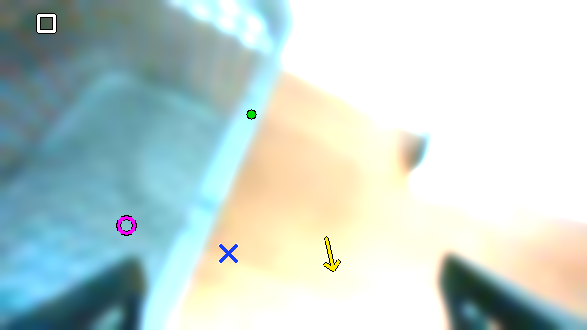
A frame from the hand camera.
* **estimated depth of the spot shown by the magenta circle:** 42.1cm
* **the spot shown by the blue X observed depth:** 47.0cm
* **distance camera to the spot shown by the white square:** 35.9cm
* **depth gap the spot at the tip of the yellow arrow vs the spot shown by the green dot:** 26.4cm
